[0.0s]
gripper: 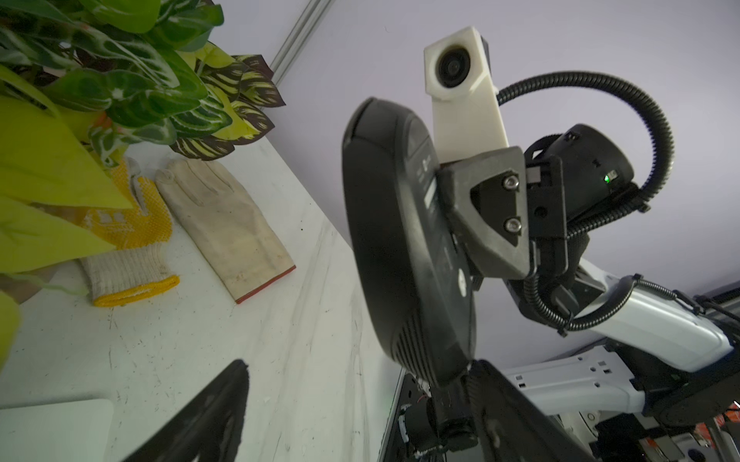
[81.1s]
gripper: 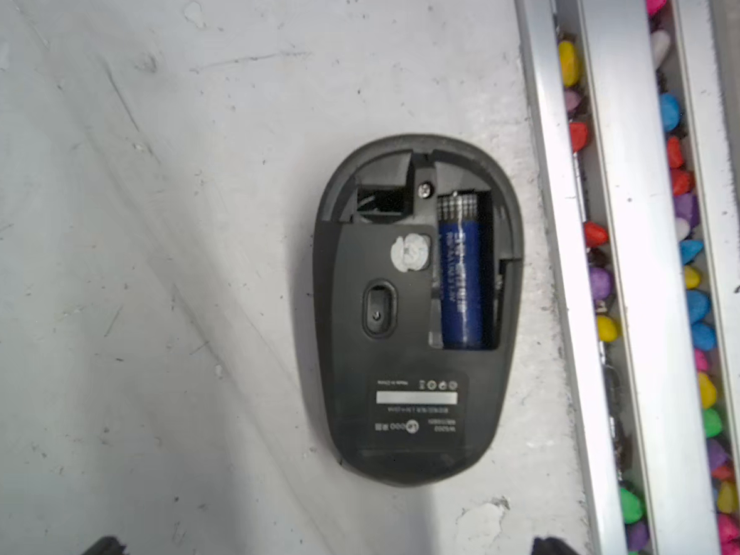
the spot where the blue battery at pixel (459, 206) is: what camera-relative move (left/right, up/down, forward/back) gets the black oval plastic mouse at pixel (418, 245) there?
Right 1.3 cm, up 1.1 cm and forward 0.3 cm.

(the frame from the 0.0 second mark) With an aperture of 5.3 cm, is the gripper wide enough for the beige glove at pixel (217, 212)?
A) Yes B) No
B) No

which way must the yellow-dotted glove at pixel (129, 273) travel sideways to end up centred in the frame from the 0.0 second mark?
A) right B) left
A) right

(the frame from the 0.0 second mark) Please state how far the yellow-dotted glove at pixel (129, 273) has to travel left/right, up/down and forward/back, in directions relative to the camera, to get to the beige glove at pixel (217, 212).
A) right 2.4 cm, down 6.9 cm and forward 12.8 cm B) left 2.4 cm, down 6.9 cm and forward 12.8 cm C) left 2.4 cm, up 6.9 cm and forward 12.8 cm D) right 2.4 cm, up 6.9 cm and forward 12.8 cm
D) right 2.4 cm, up 6.9 cm and forward 12.8 cm

